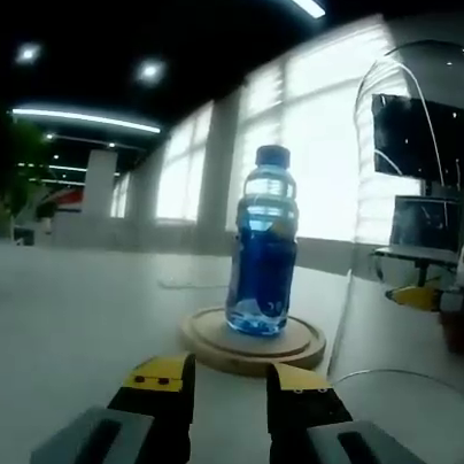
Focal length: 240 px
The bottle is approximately 2.5 inches in width.
